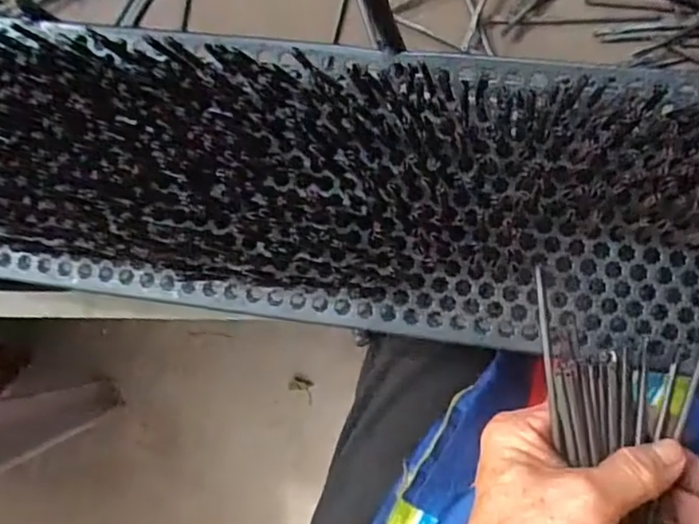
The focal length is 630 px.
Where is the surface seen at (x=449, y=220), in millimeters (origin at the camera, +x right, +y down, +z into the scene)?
(52, -21, 314)

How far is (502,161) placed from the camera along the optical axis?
12.16 inches

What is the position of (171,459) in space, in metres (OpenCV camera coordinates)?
(-0.281, 0.321, 1.075)

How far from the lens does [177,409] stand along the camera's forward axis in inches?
41.66

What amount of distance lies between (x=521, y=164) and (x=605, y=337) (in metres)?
0.09

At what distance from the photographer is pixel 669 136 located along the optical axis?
11.36 inches

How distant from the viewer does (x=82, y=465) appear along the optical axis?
3.500 ft

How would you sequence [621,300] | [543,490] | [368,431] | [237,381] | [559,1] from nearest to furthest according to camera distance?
[543,490]
[621,300]
[559,1]
[368,431]
[237,381]

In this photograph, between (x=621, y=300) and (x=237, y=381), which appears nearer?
(x=621, y=300)

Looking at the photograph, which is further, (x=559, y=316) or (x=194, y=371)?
(x=194, y=371)

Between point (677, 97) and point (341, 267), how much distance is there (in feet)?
0.60

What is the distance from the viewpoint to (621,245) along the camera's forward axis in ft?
0.96

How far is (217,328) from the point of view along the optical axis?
3.317 ft

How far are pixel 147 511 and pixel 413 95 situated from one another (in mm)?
975

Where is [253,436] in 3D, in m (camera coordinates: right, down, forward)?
(-0.148, 0.280, 1.048)

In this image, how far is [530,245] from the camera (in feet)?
1.00

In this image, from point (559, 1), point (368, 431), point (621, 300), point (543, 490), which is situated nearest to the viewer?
point (543, 490)

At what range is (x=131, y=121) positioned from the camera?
313 mm

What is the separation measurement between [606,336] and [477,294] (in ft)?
0.21

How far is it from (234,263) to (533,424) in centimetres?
16.9

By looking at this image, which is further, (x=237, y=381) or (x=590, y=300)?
(x=237, y=381)

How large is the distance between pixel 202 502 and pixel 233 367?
244 millimetres

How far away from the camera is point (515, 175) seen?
307 millimetres
